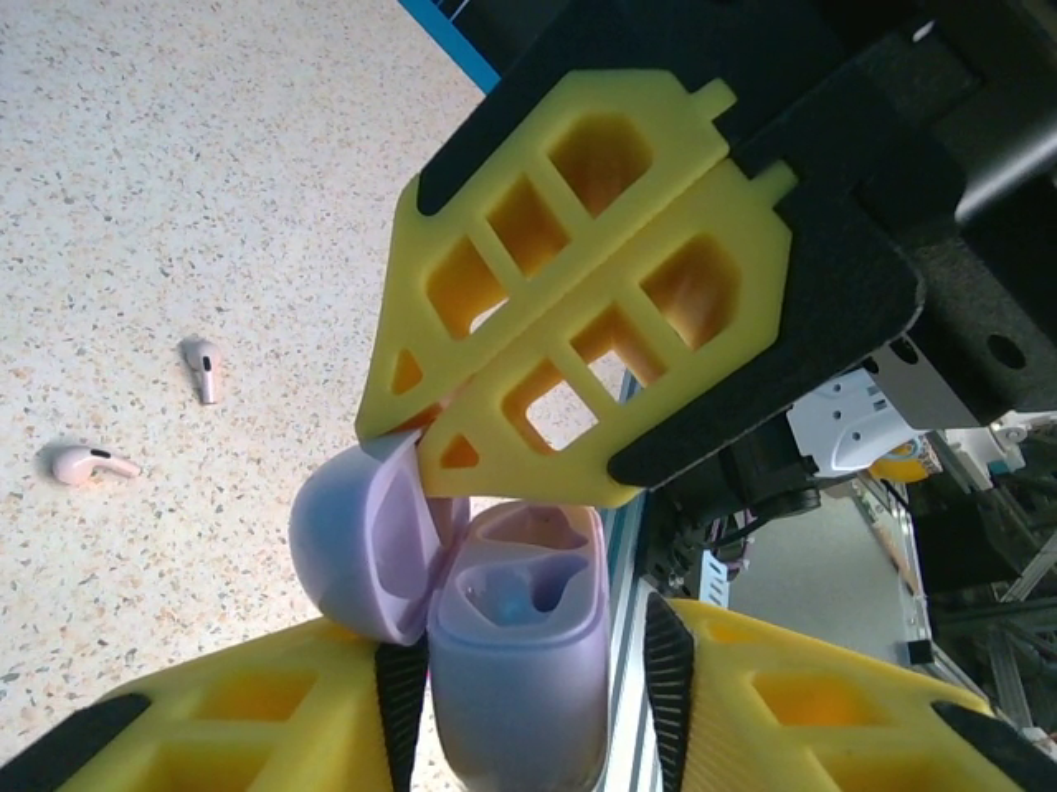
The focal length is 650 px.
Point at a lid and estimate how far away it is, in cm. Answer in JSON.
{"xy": [372, 543], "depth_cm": 7.0}
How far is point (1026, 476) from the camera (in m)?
2.813
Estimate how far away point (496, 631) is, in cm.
7.0
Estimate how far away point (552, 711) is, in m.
0.068
